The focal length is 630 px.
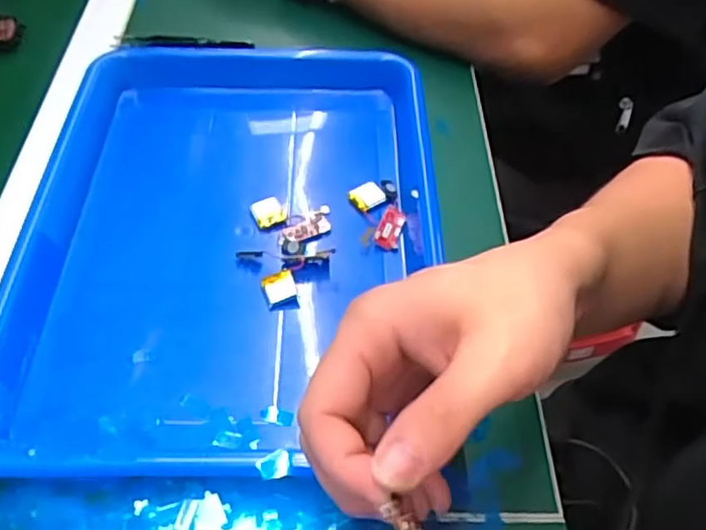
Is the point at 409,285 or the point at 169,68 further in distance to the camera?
the point at 169,68

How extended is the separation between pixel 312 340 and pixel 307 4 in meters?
0.35

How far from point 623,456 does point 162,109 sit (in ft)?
1.38

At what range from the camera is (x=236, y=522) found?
299 millimetres

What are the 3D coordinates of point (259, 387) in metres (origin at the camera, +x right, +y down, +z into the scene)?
(-0.051, 0.067, 0.345)

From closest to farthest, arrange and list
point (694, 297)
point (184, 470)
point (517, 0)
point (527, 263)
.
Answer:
1. point (527, 263)
2. point (184, 470)
3. point (694, 297)
4. point (517, 0)

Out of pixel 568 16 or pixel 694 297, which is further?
pixel 568 16

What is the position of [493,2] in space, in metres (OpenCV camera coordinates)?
(0.105, -0.198, 0.483)

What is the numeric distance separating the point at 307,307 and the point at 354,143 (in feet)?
0.48

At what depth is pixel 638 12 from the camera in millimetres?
483

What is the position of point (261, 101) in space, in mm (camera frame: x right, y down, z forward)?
(-72, -129, 502)

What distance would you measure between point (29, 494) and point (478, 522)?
221 mm

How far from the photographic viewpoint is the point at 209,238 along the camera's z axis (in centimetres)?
41.4

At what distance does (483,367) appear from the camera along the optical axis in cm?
21.5

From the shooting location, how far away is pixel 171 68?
1.606ft

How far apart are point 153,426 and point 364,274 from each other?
15.2 cm

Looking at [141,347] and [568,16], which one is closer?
[141,347]

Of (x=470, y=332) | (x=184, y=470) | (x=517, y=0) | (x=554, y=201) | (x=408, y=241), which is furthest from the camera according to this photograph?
(x=554, y=201)

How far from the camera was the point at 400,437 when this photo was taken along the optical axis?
208 mm

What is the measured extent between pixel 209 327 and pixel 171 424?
66mm

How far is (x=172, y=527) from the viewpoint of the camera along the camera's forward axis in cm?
29.8

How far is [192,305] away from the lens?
386 mm

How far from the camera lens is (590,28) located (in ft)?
1.60
